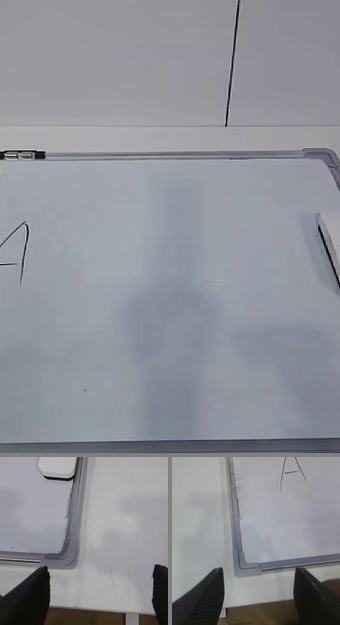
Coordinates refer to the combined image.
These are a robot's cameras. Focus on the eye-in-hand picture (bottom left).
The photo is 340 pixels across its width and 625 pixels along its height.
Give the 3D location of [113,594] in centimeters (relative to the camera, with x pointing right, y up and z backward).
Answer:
(4.1, -7.5, -28.7)

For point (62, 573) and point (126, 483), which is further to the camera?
point (126, 483)

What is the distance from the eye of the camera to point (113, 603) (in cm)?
28.3

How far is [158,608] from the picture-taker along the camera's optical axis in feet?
0.36

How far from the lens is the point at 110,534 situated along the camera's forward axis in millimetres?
326

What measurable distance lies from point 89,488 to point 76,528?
89mm

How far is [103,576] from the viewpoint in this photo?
0.30 meters

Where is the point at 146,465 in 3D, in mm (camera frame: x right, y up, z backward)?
(121, 146, -387)

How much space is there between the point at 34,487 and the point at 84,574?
180mm

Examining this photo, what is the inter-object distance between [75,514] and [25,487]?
0.11 m

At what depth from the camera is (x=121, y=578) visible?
0.30 m

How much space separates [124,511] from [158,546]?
0.270 ft

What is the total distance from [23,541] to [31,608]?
9.52 inches

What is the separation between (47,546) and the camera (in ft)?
1.05

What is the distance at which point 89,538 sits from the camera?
325mm

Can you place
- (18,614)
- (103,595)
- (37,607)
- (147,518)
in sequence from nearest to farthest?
1. (18,614)
2. (37,607)
3. (103,595)
4. (147,518)

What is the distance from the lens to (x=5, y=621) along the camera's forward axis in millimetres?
72

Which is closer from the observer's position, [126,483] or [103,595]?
[103,595]

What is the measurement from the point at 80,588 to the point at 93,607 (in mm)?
32

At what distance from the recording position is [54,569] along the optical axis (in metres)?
0.31

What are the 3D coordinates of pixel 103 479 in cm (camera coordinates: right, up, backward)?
(3.5, 11.3, -37.5)

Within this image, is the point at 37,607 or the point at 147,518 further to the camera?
the point at 147,518

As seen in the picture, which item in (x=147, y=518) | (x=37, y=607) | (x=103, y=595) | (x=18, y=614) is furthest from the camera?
(x=147, y=518)
